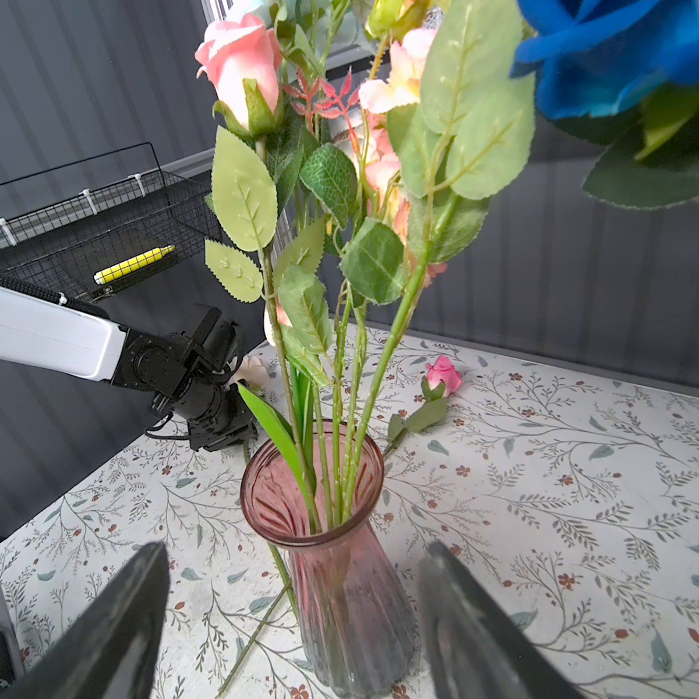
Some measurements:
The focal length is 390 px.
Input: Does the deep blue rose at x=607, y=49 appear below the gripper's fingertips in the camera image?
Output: No.
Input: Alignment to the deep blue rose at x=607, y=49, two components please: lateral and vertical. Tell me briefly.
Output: Correction is 82 mm right and 105 mm up.
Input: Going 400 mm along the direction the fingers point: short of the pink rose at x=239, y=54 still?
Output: no
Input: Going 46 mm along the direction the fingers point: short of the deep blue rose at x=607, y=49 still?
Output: yes
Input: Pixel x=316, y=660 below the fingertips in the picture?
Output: Yes.
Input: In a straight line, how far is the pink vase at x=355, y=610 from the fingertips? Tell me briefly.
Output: Close to 233 mm.
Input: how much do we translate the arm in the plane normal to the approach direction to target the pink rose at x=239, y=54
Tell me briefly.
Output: Move 28 mm left and 124 mm up.
